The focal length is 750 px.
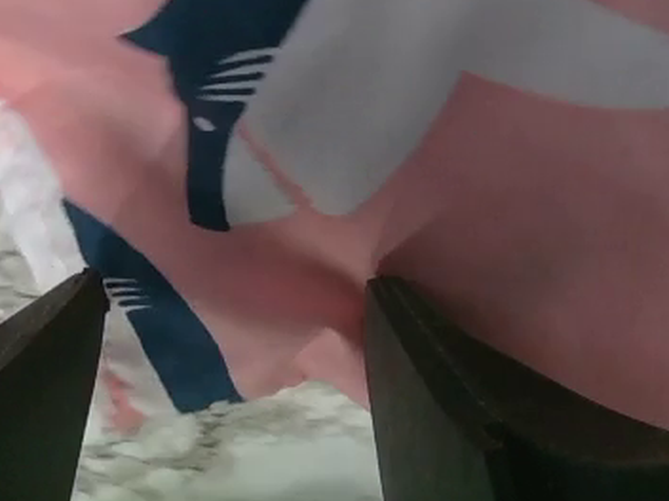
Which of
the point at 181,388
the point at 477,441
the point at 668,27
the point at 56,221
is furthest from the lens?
the point at 181,388

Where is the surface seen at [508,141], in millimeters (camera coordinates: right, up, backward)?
(28, 18, -122)

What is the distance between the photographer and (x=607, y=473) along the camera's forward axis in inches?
1.99

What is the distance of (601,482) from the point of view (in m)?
0.05

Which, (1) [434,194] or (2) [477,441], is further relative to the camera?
(1) [434,194]

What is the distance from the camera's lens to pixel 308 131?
133 mm

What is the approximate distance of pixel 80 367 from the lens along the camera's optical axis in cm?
12.8

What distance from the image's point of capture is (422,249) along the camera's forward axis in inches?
5.67

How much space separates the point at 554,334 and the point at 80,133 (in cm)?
10.3

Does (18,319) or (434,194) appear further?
(434,194)

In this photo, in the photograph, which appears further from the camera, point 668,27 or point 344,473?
point 344,473

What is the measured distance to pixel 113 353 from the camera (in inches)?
8.49

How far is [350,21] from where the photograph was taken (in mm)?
116

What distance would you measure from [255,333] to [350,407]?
3.6cm

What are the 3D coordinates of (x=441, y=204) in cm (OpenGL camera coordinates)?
(1.9, 0.8, -13.4)

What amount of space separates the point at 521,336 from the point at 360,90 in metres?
0.06

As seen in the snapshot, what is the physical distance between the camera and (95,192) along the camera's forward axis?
0.16 m

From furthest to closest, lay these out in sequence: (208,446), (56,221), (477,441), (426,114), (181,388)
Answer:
(208,446) > (181,388) > (56,221) > (426,114) > (477,441)

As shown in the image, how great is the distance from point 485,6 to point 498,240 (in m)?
0.04

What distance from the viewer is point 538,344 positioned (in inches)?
5.91

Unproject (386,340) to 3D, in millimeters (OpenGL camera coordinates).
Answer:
(8, -15, -125)

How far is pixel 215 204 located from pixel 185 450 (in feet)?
0.40

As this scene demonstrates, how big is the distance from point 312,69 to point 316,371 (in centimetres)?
8.3
